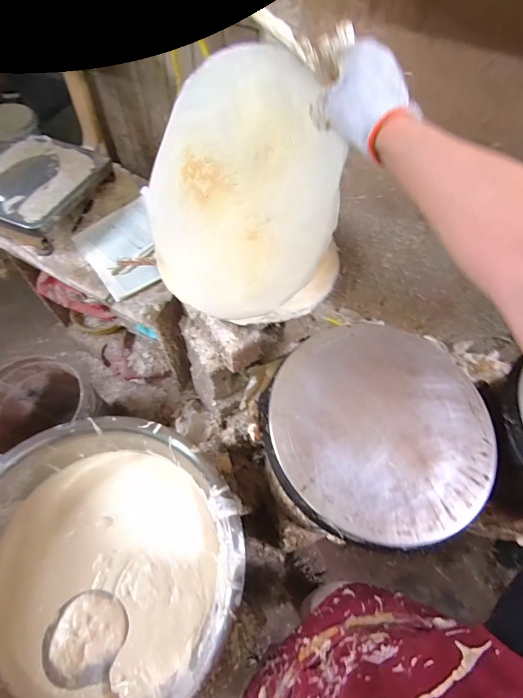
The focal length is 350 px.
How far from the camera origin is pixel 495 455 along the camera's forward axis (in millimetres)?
607

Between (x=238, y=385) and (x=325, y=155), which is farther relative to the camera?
(x=238, y=385)

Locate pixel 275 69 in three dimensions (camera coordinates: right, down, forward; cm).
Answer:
(1.8, -36.2, 45.7)

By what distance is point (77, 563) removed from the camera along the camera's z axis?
0.76 meters

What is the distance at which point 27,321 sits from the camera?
5.198 ft

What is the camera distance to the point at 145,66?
94.4 cm

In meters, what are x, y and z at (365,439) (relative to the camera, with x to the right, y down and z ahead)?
(0.176, 0.153, 0.598)

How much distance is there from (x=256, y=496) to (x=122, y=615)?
69.6 centimetres

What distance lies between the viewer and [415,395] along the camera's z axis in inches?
25.25

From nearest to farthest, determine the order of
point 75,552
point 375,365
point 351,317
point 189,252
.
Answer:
point 189,252 < point 375,365 < point 75,552 < point 351,317

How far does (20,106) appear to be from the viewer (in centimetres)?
157.3

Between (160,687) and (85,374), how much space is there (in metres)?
1.15

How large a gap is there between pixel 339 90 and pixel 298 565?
128.8 cm

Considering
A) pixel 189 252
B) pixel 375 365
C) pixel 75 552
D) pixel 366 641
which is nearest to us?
pixel 366 641

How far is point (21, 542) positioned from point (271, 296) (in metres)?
0.74

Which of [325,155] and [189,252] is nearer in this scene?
[325,155]

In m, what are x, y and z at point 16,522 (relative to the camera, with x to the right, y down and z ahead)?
(-0.526, 0.372, 0.756)

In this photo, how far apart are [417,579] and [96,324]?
1447 mm

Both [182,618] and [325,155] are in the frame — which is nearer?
[325,155]

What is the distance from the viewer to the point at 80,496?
2.649 feet

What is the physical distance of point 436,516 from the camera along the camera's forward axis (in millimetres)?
554

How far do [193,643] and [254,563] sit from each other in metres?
0.55

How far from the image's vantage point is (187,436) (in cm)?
105.8
